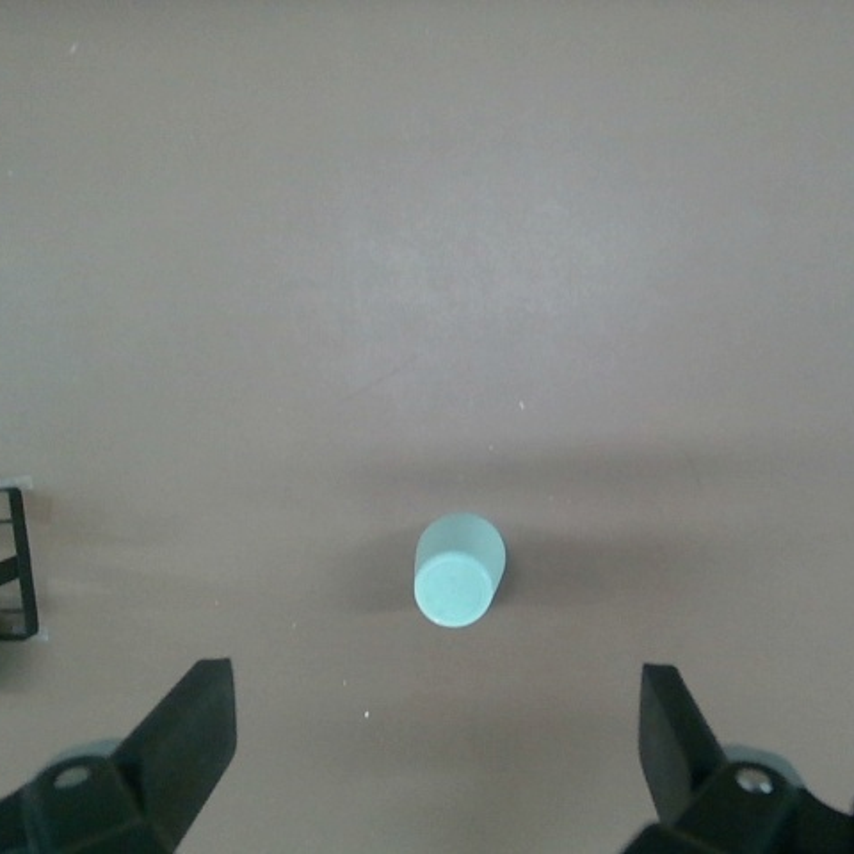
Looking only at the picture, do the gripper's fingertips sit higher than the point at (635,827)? Yes.
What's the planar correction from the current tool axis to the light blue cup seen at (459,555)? Go 0.8 cm to the left and 6.9 cm down.
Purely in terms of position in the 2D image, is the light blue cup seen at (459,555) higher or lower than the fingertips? The light blue cup seen at (459,555) is higher in the 2D image.
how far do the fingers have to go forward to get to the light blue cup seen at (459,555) Looks like 32.6 cm.
